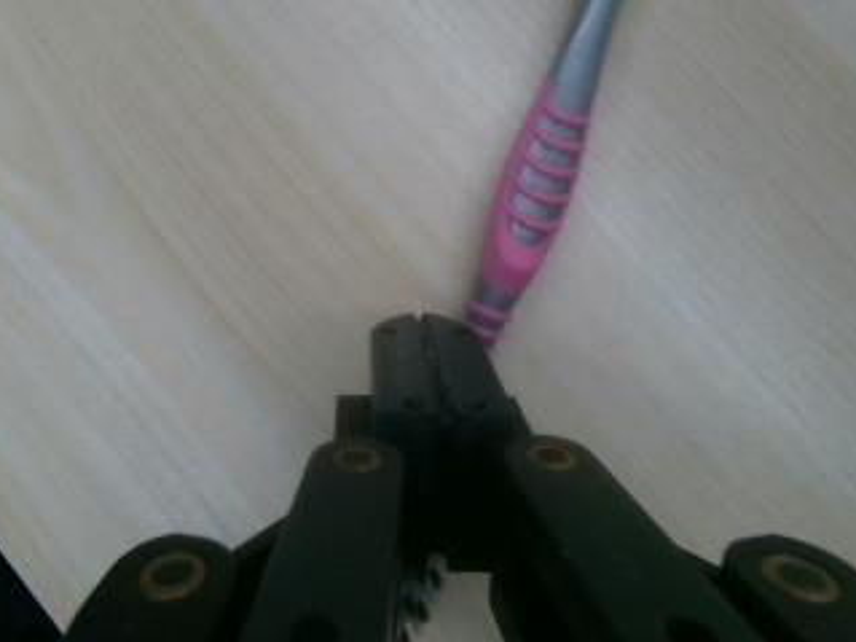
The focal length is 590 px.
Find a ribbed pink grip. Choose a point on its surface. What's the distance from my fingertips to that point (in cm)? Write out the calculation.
Where the fingertips would meet: pixel (410, 356), depth ~ 11.2 cm
Ribbed pink grip: pixel (532, 216), depth ~ 11.2 cm
Ahead = object depth - fingertip depth = 11.2 - 11.2 = 0.0 cm
Right of the fingertips ~ 2.4 cm
Down from the fingertips ~ -2.7 cm
Straight-line distance = sqrt(ahead**2 + right**2 + down**2) = sqrt(0.0**2 + 2.4**2 + (-2.7)**2) = 3.6 cm
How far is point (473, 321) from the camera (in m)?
0.117
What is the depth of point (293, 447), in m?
0.123
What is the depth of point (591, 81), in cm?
11.2
